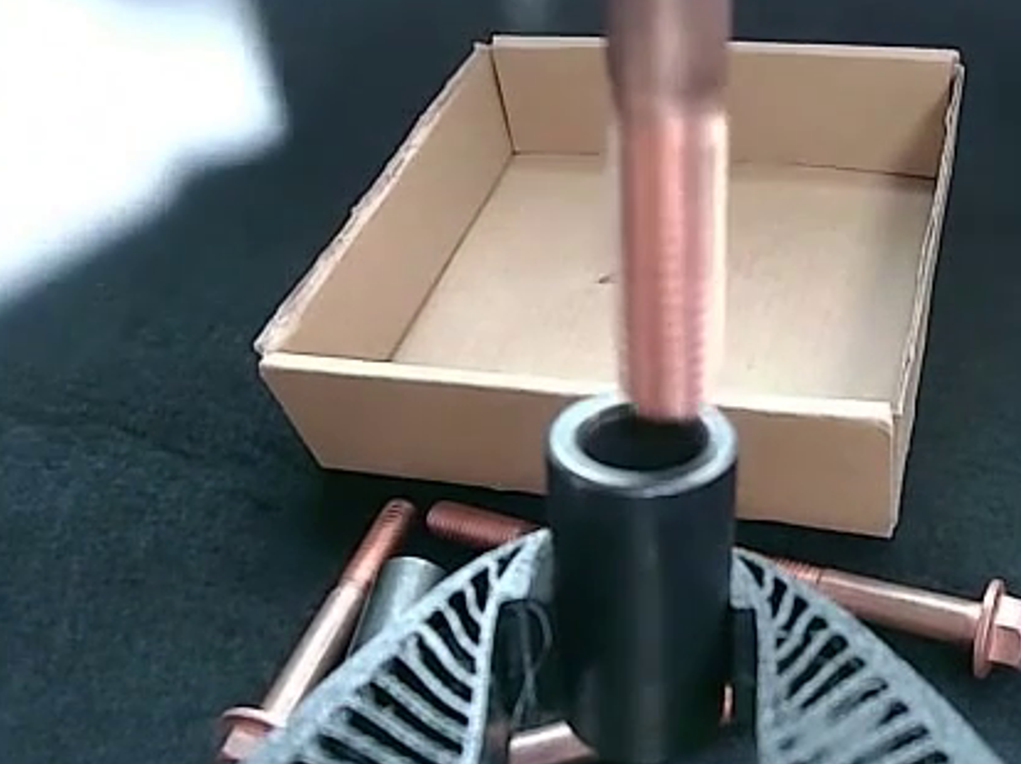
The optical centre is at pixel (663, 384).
Tell me the x, y and z of the bolt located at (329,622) as seen from the camera, in cm, with x right, y down, z forward.
Answer:
(-7.6, 5.3, 25.1)
Write the position of the dark cylinder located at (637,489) relative to the camera as x, y, z, in cm, using the axes x right, y down, z forward.
Answer:
(-0.3, 1.0, 10.5)
